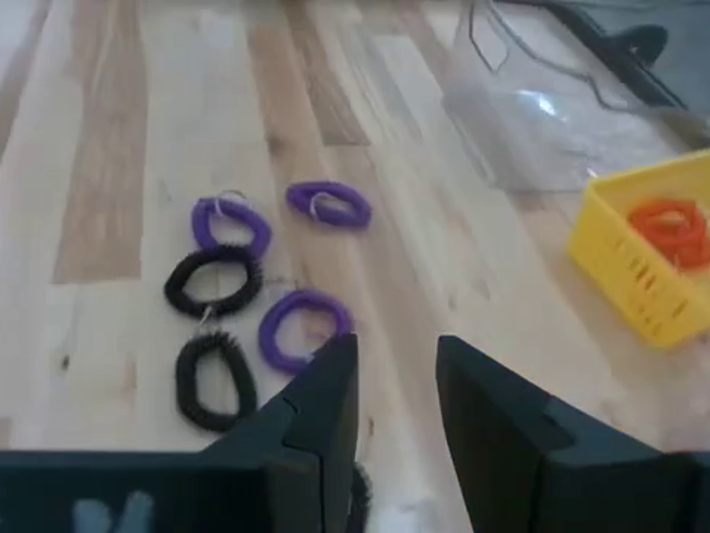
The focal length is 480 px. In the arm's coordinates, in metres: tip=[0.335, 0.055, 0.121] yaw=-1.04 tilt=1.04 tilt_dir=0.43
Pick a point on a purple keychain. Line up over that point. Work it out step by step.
Purple keychain: pixel (302, 194)
Going straight down, the gripper lands at: (325, 502)
Error right in the image ≈ -0.022 m
Error up in the image ≈ 0.194 m
Image right, in the arm's axes = (cos(yaw), sin(yaw)) = (cos(-1.04), sin(-1.04)) = (0.506, -0.862)
Image up, in the arm's axes = (-sin(yaw), cos(yaw)) = (0.862, 0.506)
Move = error right × image right + error up × image up = -0.022 × (0.506, -0.862) + 0.194 × (0.862, 0.506) = (0.156, 0.117) m
New position = tip + move = (0.335, 0.055) + (0.156, 0.117) = (0.491, 0.172) m
Distance to move = √(0.156² + 0.117²) = 0.195 m
Lined up before moving (within 0.02 m)? 0.195 ≥ 0.02, so no
